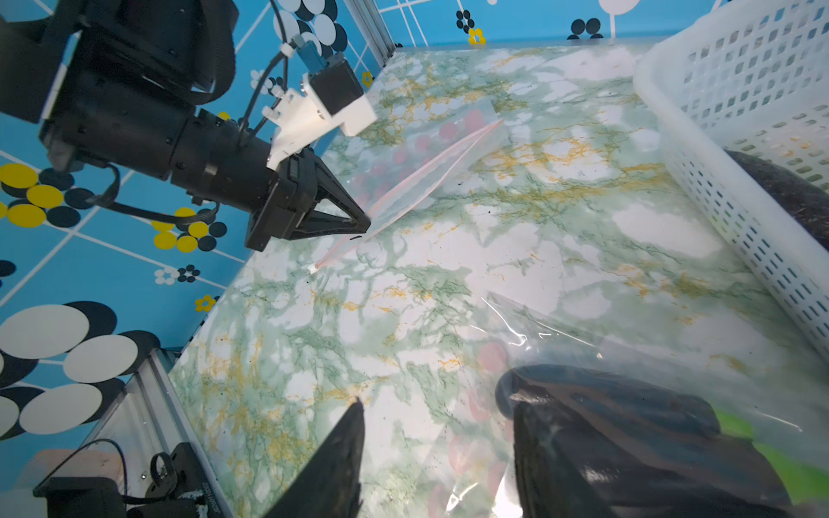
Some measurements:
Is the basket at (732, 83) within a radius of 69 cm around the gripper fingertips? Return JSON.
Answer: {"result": true}
